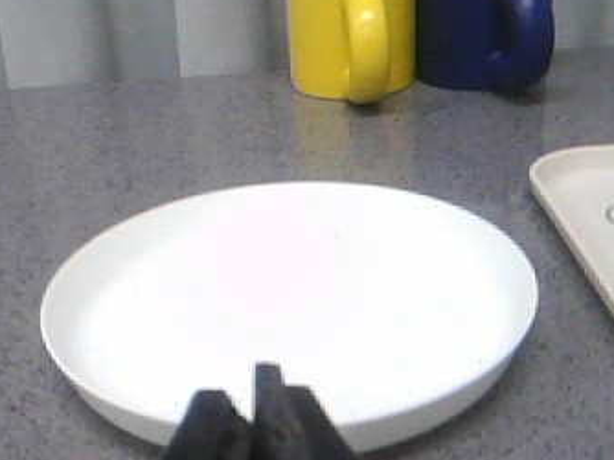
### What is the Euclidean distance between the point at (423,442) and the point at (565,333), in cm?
8.2

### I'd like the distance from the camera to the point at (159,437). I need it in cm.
27.6

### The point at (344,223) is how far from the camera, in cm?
41.7

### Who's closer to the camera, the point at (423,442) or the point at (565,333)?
point at (423,442)

